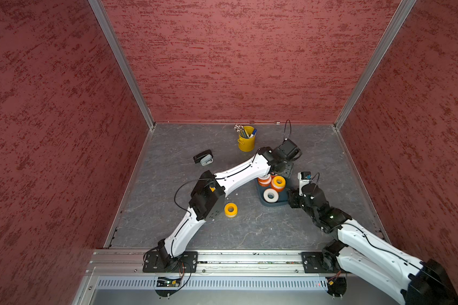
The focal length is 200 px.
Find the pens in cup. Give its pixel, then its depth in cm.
(239, 128), 97.9 cm
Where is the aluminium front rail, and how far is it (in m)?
(278, 261), 0.768 m
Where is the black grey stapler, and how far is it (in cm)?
(205, 158), 101.9 cm
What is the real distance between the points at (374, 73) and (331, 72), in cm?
19.5
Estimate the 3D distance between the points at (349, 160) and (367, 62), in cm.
52.0
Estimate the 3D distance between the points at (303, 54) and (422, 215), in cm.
79.5
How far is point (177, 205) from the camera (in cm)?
54.0
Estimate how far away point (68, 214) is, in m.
0.657
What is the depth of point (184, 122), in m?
1.262
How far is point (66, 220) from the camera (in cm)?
64.6
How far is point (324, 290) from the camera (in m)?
0.706
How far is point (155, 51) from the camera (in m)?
0.912
